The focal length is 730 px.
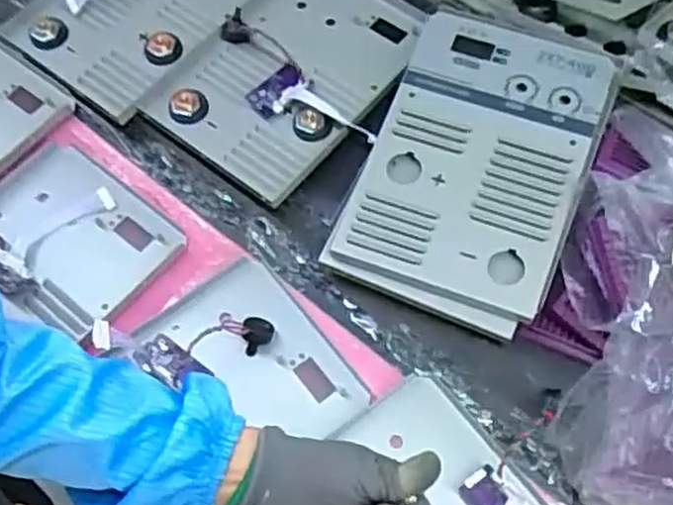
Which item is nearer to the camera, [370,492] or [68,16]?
[370,492]

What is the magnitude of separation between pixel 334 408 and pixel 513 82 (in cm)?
33.4

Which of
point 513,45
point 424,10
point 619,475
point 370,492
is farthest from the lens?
point 424,10

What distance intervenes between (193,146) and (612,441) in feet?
1.499

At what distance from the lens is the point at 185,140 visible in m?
0.716

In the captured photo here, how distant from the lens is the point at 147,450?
0.456 meters

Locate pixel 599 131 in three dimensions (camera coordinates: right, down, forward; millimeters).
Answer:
(237, -109, 652)

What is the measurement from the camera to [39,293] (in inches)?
26.19

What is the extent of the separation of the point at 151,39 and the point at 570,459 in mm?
570

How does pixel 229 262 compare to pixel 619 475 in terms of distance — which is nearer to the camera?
pixel 619 475

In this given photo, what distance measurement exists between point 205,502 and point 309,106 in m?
0.394

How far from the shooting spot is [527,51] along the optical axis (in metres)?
0.673

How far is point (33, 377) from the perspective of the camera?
43.0cm

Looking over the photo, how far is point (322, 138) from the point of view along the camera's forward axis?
706 millimetres

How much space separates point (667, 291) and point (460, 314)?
16.6 centimetres

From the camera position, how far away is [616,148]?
0.651m

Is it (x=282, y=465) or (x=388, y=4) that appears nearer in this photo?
(x=282, y=465)

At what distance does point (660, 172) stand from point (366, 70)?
0.309 meters

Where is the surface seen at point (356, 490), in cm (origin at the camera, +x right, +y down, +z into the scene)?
(1.3, 15.5, 46.8)

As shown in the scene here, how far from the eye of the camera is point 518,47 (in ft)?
2.224

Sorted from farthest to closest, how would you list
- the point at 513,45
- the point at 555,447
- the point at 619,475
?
the point at 513,45
the point at 555,447
the point at 619,475

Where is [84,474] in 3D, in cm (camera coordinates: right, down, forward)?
(-15.5, 13.7, 45.2)

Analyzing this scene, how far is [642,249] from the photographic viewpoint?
53.5cm
